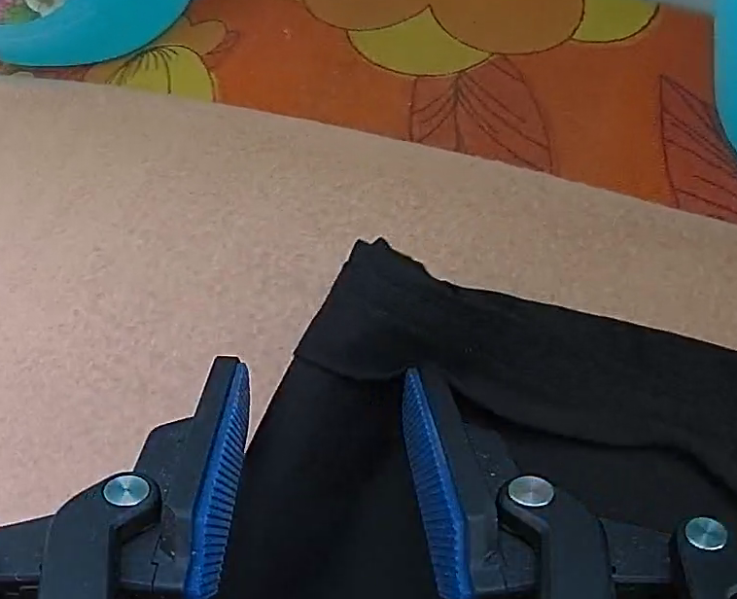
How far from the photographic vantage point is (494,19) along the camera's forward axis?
0.19 m

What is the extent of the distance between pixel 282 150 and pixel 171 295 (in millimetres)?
56

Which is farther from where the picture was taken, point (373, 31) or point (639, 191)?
point (373, 31)

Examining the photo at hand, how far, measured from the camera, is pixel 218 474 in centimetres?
8.8

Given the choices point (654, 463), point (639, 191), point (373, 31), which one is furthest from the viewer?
point (373, 31)

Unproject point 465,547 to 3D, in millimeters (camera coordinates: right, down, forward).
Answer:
(13, 33, 76)

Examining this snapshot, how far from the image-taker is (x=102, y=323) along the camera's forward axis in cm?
17.3

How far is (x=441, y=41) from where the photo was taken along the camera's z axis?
0.19m

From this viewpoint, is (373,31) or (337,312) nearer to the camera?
(337,312)

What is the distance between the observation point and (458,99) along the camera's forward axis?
0.18 metres

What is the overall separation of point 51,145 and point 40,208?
0.100 ft

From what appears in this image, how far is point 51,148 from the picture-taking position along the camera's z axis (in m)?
0.21

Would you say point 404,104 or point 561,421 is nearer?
point 561,421

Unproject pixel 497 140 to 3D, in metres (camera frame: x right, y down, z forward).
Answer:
(0.039, -0.046, 0.172)

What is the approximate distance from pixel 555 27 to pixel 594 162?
2.18 inches

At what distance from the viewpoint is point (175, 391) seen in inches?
6.28

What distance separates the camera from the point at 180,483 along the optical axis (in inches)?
3.25

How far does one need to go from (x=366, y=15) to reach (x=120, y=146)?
0.333 ft

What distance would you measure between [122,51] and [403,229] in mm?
150

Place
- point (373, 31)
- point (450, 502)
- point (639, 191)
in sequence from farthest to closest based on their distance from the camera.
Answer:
1. point (373, 31)
2. point (639, 191)
3. point (450, 502)

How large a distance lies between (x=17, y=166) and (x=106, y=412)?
119 mm

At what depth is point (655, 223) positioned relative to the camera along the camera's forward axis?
14.9cm

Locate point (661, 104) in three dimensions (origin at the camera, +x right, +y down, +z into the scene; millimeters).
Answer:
(93, -58, 166)
